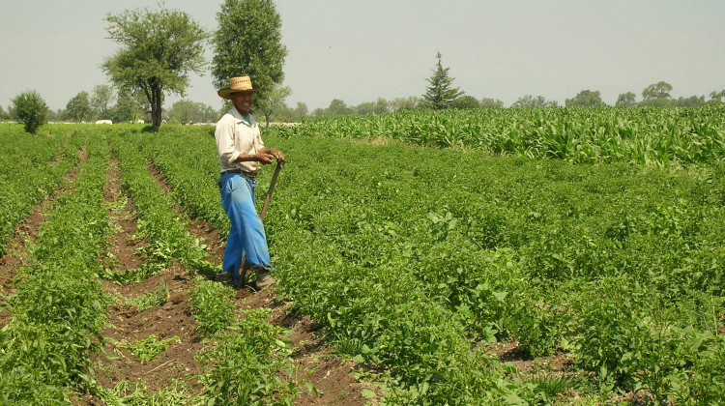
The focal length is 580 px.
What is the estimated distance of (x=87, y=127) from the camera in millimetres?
55781

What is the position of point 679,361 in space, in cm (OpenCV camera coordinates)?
(202, 101, 370)

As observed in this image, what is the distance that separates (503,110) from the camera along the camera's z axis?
3694cm

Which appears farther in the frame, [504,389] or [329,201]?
[329,201]

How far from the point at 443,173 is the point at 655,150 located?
266 inches

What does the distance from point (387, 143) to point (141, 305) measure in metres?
19.8

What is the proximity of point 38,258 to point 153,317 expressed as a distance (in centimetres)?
171

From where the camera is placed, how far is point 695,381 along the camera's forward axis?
3.43 meters

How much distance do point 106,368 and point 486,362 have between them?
3226 millimetres

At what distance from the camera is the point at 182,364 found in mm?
5270

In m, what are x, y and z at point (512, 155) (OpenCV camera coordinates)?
(5.12, -1.63, 19.80)

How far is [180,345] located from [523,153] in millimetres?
15485

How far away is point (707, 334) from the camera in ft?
13.2

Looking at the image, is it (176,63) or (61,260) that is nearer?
(61,260)

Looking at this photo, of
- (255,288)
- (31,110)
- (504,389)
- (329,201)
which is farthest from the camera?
(31,110)

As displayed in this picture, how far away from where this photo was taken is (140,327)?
641cm

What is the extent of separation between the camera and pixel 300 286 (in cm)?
575

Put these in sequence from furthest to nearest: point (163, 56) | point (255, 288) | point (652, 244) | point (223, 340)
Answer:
1. point (163, 56)
2. point (255, 288)
3. point (652, 244)
4. point (223, 340)

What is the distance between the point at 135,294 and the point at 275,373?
13.6ft

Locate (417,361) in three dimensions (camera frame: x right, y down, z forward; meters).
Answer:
(0.39, 1.14, 4.20)

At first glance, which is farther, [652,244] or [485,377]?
[652,244]

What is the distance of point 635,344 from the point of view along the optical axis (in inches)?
151

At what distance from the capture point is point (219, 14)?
5566 centimetres
